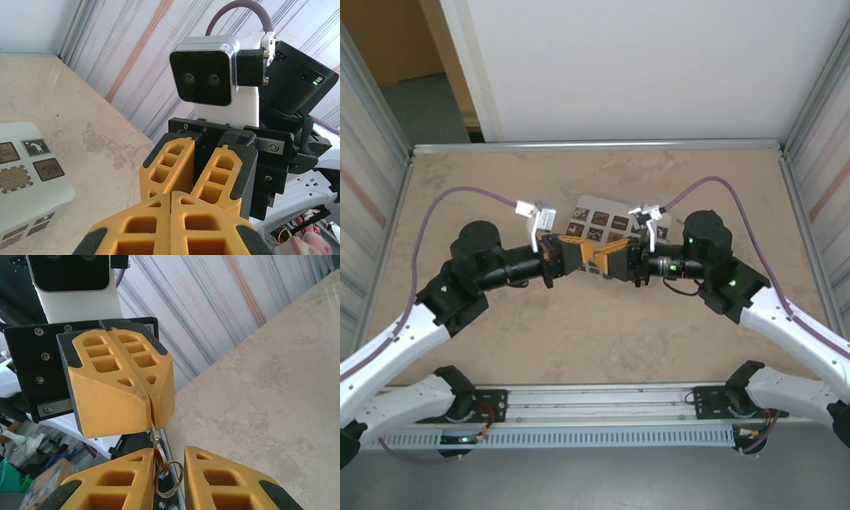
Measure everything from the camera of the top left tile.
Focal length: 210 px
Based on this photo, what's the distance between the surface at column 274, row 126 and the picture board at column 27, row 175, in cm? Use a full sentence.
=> distance from the surface at column 274, row 126 to the picture board at column 27, row 175 is roughly 34.7cm
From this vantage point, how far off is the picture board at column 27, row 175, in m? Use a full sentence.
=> From the lens, the picture board at column 27, row 175 is about 0.311m away.
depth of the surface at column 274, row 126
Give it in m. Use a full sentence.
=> The estimated depth of the surface at column 274, row 126 from the camera is 0.213m.
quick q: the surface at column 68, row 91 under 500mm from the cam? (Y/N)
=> N.
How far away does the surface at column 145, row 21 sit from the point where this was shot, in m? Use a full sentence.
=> The surface at column 145, row 21 is at a depth of 0.698m.
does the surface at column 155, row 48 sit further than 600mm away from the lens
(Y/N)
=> Y.
